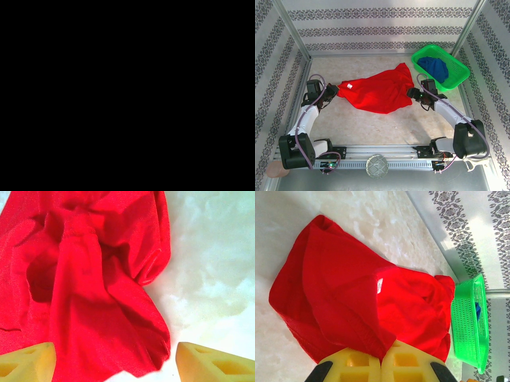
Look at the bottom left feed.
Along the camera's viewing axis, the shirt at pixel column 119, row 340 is 15 centimetres out.
